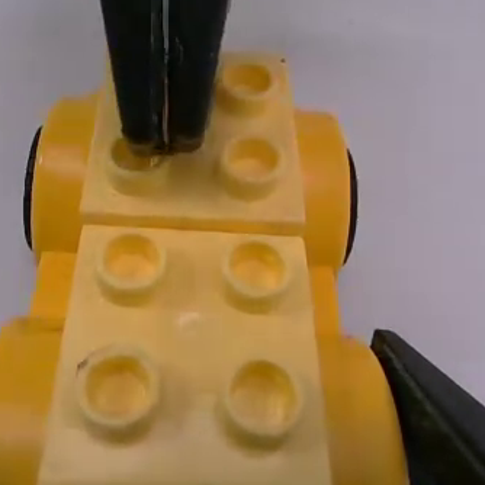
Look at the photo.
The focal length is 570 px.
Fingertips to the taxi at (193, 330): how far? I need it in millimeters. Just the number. 29
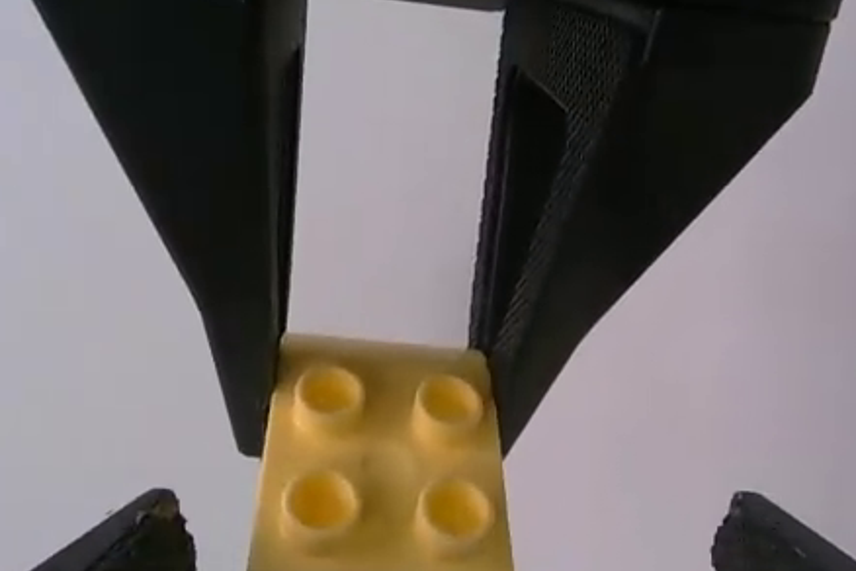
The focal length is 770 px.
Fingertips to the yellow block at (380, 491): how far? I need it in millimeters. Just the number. 10
